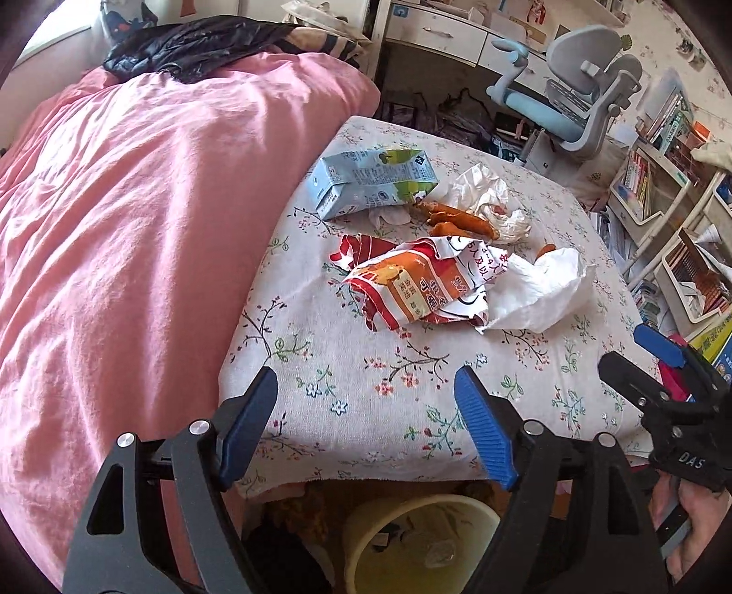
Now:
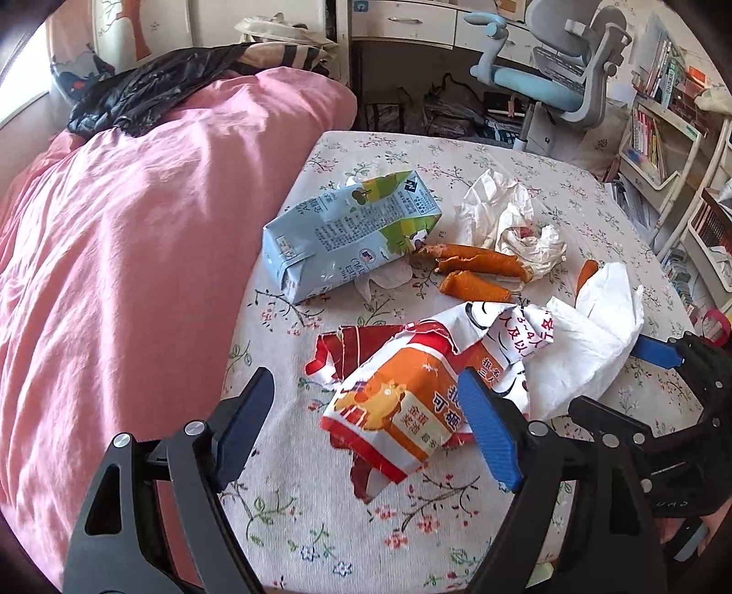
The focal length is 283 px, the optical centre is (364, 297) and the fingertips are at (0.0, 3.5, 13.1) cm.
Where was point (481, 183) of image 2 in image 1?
[471, 172]
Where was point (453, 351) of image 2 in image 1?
[436, 257]
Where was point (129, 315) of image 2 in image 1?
[201, 195]
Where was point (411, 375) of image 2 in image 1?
[407, 262]
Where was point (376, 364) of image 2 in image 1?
[383, 257]
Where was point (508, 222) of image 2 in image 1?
[486, 200]
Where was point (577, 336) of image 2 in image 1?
[527, 279]
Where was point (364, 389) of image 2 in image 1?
[375, 266]
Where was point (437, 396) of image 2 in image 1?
[422, 280]
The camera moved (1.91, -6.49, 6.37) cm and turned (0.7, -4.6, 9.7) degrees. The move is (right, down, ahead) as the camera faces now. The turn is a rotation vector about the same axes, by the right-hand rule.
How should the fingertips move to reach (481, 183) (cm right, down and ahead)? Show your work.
Match in image 1: (471, 172)
Lens distortion: too large to triangulate
Depth ≈ 22.6 cm
Right of the camera ≈ 10.7 cm
Down from the camera ≈ -10.3 cm
From the fingertips = (right, down, depth) - fingertips = (10.7, -10.3, 22.6) - (0.0, 3.5, 13.1) = (10.7, -13.8, 9.5) cm
If I closed now, would that point be between the fingertips? no
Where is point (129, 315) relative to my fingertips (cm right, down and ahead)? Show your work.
Match in image 1: (201, 195)
Lens distortion: too large to triangulate
Depth ≈ 12.1 cm
Right of the camera ≈ -13.6 cm
Down from the camera ≈ 1.1 cm
From the fingertips = (right, down, depth) - fingertips = (-13.6, 1.1, 12.1) - (0.0, 3.5, 13.1) = (-13.6, -2.4, -1.0) cm
If I closed now, would that point be between the fingertips? no
